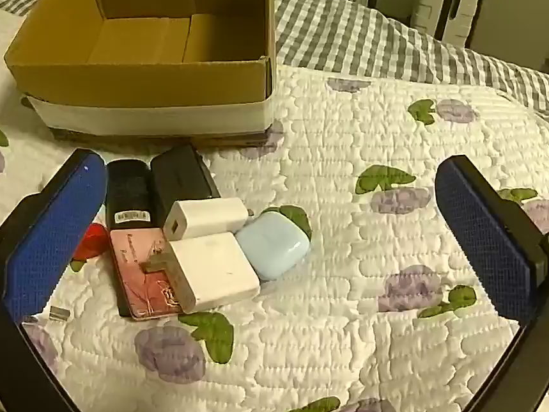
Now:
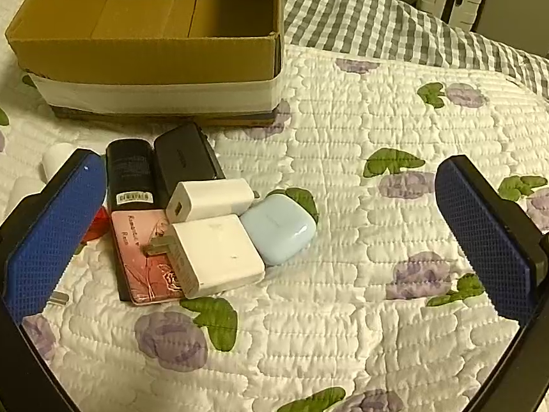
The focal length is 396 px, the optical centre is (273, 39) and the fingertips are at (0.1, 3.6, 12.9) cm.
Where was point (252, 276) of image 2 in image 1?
[247, 291]
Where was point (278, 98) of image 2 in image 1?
[271, 118]
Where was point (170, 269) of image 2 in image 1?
[168, 285]
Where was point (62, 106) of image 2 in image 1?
[61, 128]
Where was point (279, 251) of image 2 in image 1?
[274, 266]
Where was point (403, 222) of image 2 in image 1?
[394, 237]
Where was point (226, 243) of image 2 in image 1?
[221, 260]
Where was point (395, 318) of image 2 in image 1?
[387, 329]
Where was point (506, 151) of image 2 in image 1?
[496, 165]
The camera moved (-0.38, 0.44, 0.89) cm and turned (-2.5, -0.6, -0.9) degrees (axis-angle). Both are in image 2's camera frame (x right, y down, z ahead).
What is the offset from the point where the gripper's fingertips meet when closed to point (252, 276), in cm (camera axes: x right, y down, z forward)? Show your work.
In image 1: (247, 291)
Lens distortion: too large to triangulate
Depth by eye ≈ 21.8 cm
Right of the camera ≈ -1.3 cm
Down from the camera ≈ 15.0 cm
Offset = (right, down, depth) − fingertips = (-1.3, 15.0, 21.8) − (0.1, 3.6, 12.9) = (-1.4, 11.4, 8.9) cm
Between the fingers? no
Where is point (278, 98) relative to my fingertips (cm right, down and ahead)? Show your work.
In image 1: (271, 118)
Lens distortion: small
With the camera's turn undone = (271, 118) rotated by (2.5, 0.6, 0.9) degrees = (274, 100)
Parallax in x = 274 − 278 = -4 px, too small to triangulate
Depth by eye ≈ 31.3 cm
Right of the camera = (x − centre x) × depth / focal length = (278 − 273) × 31.3 / 396 = 0.4 cm
Down from the camera = (y − centre y) × depth / focal length = (98 − 39) × 31.3 / 396 = 4.7 cm
Offset = (right, down, depth) − fingertips = (0.4, 4.7, 31.3) − (0.1, 3.6, 12.9) = (0.3, 1.1, 18.4) cm
Between the fingers? no
